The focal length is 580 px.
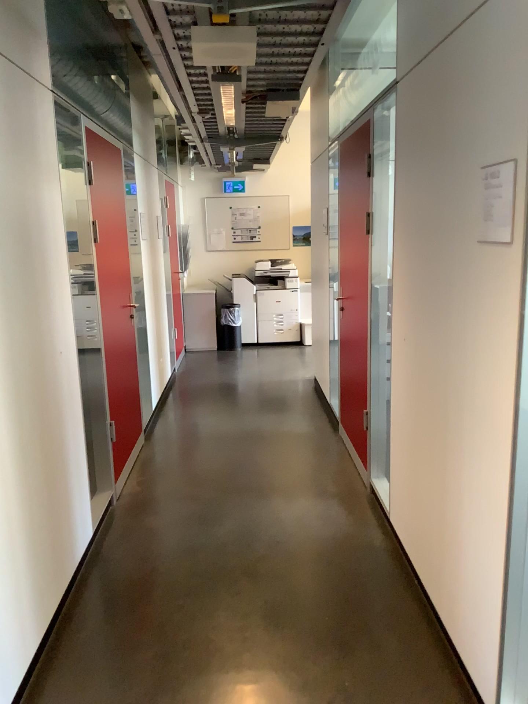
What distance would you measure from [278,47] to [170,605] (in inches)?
97.6

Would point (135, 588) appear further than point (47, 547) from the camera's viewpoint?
Yes

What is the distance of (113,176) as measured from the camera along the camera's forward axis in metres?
3.62

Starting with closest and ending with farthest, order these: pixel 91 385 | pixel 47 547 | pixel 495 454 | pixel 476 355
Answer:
pixel 495 454, pixel 476 355, pixel 47 547, pixel 91 385

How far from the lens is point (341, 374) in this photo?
13.2 feet

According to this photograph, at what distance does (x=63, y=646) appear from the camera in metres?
2.23

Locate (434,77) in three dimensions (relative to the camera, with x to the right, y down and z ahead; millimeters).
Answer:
(602, -937, 2043)

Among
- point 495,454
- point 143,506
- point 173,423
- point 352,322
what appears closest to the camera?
point 495,454

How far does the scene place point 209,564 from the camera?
276cm

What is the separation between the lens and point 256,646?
7.23 ft

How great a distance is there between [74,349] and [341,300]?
184 cm

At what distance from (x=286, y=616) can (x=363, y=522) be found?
33.8 inches

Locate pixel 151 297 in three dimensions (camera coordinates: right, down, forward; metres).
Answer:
(-0.94, -0.40, 4.91)

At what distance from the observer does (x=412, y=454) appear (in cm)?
249

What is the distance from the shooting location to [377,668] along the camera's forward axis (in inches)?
81.9

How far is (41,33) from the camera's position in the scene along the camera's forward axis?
2406 mm

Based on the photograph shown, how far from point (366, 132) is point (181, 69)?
1.03 metres

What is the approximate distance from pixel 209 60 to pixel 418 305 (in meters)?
1.37

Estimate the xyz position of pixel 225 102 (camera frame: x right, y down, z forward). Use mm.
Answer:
(-202, -1312, 3152)

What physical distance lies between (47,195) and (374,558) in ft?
7.11

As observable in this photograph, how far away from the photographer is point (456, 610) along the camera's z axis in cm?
201

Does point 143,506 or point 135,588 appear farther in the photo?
point 143,506

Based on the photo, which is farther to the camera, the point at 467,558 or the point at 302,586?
the point at 302,586
